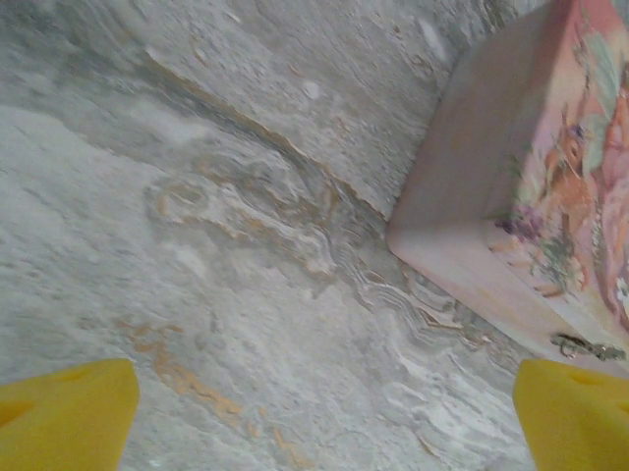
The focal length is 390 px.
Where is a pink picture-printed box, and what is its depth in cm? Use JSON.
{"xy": [509, 216], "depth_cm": 16.4}
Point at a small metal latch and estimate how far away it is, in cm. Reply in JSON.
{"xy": [571, 345], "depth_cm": 23.0}
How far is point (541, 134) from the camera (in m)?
0.176
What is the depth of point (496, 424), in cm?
27.8
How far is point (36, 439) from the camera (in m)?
0.063
